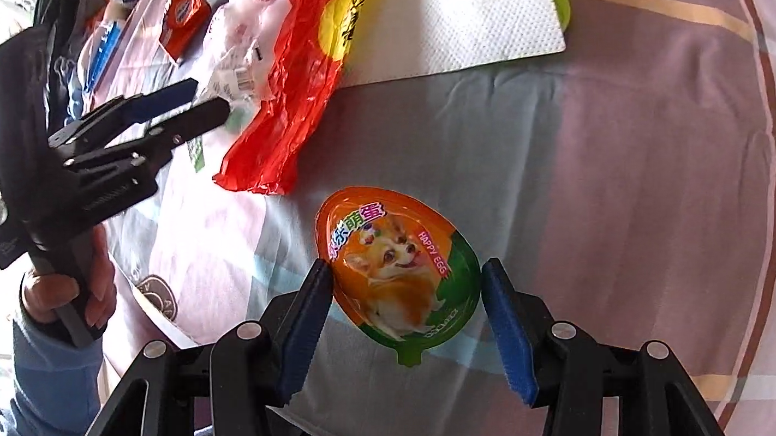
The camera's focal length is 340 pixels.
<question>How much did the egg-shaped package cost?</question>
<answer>Can't tell from the photo.</answer>
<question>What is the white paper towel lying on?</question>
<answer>The white paper towel is lying on the striped cloth.</answer>
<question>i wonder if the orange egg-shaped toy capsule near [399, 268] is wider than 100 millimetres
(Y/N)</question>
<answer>N</answer>
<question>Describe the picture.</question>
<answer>A gripper's blue-tipped jaws are around an orange and green egg-shaped package with a dog on it, on a striped cloth with a red wrapper and a white paper towel, while a hand and another black gripper are at the left.</answer>
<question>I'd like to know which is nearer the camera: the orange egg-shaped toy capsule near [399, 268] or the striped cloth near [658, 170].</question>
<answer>The orange egg-shaped toy capsule</answer>
